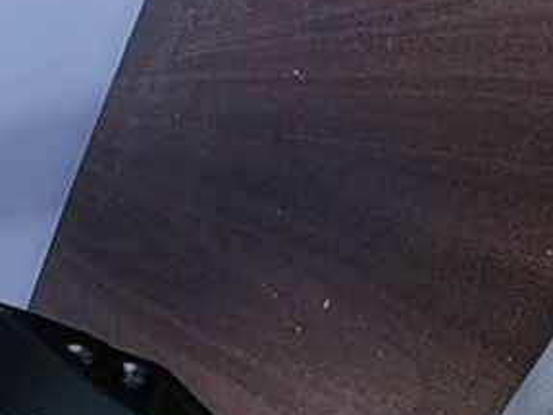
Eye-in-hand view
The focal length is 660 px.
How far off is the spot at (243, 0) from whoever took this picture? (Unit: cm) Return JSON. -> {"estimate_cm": 47.8}
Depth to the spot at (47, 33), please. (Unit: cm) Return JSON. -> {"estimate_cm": 62.6}
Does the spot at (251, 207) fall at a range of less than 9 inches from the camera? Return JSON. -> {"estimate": false}
